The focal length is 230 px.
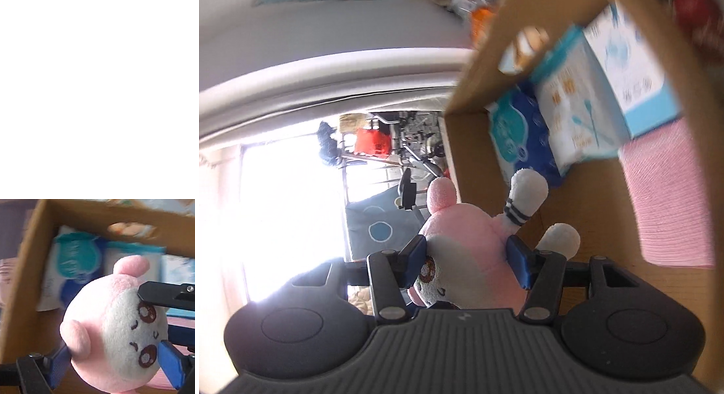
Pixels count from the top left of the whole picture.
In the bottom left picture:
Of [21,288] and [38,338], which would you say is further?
[38,338]

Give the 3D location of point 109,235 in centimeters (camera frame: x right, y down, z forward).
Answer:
(1.9, -10.0, 36.6)

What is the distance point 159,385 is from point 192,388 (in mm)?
245

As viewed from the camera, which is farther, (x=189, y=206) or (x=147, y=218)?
(x=189, y=206)

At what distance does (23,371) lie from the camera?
8.6 centimetres

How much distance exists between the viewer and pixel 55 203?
1.021ft

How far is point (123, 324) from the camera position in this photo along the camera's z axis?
0.15m

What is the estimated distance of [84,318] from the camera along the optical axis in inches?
6.10

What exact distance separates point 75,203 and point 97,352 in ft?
0.77

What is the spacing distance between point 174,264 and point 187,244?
1.60 inches

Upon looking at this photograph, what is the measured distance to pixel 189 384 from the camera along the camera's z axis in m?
0.07

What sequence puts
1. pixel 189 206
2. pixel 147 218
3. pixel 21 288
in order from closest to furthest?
pixel 21 288 < pixel 147 218 < pixel 189 206

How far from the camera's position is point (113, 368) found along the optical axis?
15.3cm

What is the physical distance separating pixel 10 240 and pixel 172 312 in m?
0.36

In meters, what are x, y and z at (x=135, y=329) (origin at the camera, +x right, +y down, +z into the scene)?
(0.026, 0.023, 0.153)

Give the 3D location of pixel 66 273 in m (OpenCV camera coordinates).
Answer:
(-0.045, -0.033, 0.327)

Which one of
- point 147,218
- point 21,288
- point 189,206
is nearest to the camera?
point 21,288

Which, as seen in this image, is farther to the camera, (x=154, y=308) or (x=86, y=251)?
(x=86, y=251)

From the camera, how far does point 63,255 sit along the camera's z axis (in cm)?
33.6

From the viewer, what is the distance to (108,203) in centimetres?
30.3

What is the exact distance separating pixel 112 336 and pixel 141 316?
0.082 ft

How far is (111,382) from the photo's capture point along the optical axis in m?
0.16

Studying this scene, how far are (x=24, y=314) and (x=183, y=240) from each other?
0.27m
